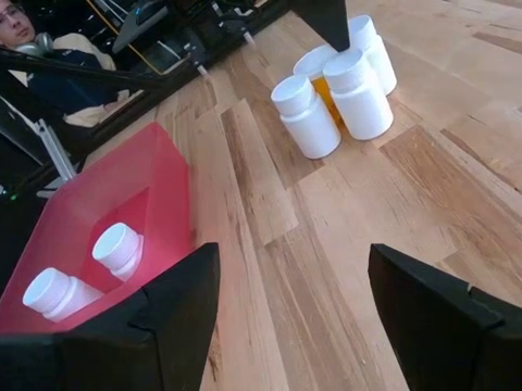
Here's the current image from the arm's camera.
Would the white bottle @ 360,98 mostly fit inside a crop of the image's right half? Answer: Yes
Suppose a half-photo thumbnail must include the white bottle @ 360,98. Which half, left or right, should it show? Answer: Right
